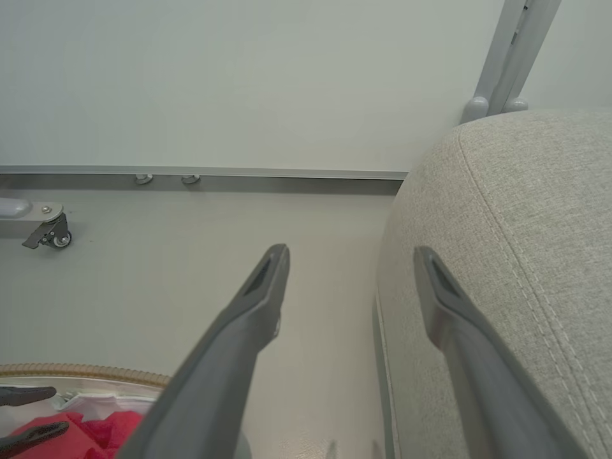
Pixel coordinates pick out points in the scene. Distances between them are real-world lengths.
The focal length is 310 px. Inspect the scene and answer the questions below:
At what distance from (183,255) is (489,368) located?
585 millimetres

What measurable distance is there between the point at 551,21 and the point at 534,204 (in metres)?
0.41

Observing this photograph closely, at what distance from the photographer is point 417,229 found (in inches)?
9.69

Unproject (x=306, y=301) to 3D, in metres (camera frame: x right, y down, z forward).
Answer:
(0.002, 0.117, 0.510)

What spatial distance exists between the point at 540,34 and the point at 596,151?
13.93 inches

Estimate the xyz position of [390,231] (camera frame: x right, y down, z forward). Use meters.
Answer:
(0.089, 0.003, 0.318)

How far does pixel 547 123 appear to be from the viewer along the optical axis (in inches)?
8.76

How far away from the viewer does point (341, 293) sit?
1.691 ft

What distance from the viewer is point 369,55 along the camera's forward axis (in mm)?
457

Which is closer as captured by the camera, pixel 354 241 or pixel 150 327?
pixel 150 327

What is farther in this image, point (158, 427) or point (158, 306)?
point (158, 306)

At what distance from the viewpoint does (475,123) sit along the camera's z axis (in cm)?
26.0

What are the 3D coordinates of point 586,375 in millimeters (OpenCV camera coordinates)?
(119, 62, 117)

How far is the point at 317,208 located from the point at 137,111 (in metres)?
0.36

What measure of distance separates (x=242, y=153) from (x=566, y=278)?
548mm

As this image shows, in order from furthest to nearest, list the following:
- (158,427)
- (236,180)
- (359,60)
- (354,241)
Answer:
(236,180)
(354,241)
(359,60)
(158,427)

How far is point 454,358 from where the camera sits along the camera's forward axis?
0.233 feet

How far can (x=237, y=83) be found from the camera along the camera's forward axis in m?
0.51

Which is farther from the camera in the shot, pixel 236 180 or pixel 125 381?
pixel 236 180

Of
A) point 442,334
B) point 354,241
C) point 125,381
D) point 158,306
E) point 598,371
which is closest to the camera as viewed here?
point 442,334

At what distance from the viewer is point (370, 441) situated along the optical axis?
1.229 feet

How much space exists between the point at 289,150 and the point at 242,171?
108mm

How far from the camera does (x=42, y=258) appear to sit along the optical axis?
0.60m
